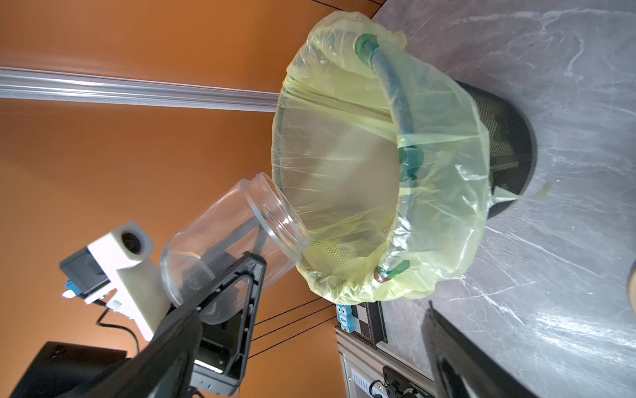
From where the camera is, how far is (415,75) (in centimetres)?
13.7

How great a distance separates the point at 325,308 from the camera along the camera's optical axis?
0.751 m

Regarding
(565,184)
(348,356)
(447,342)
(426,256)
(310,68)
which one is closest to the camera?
(447,342)

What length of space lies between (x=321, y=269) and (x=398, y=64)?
0.655 feet

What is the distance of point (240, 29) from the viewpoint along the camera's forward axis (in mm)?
477

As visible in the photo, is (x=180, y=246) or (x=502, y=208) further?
(x=502, y=208)

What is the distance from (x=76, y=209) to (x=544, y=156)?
85.2 centimetres

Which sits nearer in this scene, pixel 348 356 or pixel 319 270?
pixel 319 270

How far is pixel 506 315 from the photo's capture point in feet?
1.065

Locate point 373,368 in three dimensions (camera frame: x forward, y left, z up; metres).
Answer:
(0.597, -0.168, -0.436)

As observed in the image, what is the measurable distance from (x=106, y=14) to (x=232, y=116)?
1.063 ft

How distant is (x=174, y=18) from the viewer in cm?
43.9

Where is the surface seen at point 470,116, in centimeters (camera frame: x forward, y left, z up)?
(12.8, -9.2, 4.1)

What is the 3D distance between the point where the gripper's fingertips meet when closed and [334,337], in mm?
774

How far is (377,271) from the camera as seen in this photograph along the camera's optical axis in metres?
0.163

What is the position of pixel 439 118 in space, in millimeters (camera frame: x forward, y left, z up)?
(130, -75, 41)

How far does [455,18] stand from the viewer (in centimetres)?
34.2

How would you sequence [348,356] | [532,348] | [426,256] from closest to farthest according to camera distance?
[426,256] → [532,348] → [348,356]

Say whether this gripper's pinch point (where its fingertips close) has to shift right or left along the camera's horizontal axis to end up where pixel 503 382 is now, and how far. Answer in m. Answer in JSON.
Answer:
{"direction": "right", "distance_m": 0.051}

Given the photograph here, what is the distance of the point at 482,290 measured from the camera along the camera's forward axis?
0.349 metres

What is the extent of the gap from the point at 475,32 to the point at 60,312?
2.959ft

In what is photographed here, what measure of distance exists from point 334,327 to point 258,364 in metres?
0.262

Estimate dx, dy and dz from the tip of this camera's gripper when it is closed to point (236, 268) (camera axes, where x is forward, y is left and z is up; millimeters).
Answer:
(63, 54, 2)

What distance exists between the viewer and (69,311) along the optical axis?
1.563ft

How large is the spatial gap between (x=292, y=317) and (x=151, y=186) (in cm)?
52.9

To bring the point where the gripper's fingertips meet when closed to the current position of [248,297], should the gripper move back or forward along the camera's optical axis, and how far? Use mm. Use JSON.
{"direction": "forward", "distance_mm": 68}
